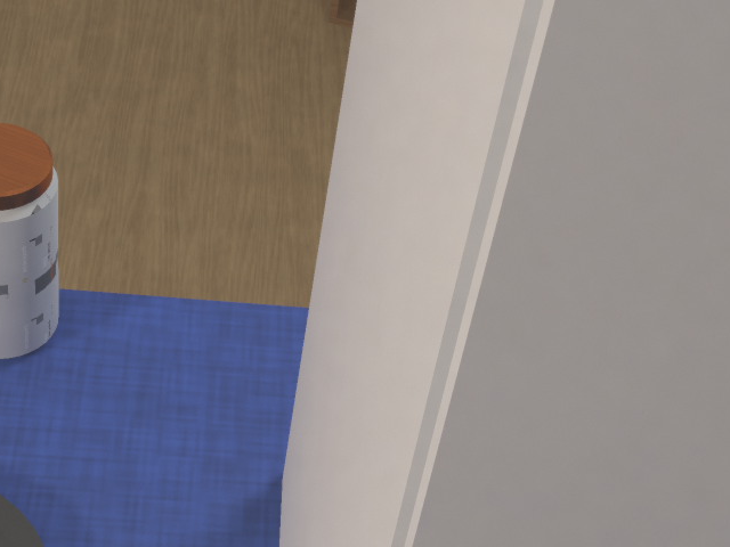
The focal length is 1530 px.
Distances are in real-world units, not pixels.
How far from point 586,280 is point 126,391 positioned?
0.725 m

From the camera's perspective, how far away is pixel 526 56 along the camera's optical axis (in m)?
0.299

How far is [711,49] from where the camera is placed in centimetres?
28.7

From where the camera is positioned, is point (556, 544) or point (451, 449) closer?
point (451, 449)

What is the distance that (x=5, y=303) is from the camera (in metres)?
0.982

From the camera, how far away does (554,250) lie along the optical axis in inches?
12.68

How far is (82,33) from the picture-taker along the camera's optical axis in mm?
2880

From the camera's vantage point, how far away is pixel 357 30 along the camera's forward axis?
71.2 cm

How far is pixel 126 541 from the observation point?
36.68 inches

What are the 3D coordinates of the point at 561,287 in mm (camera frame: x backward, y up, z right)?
(-330, -3, 43)

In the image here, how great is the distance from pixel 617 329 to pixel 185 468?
0.671 m

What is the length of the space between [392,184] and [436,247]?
0.117 metres

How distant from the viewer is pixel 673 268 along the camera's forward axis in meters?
0.326

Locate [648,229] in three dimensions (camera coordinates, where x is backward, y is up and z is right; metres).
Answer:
(-0.318, 0.009, 0.059)

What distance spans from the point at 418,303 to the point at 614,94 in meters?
0.121

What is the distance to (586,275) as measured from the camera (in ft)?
1.073

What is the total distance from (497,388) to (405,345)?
71 mm

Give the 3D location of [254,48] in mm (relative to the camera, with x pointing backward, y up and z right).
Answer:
(-2921, 431, -210)

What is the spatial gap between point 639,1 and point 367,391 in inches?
9.85
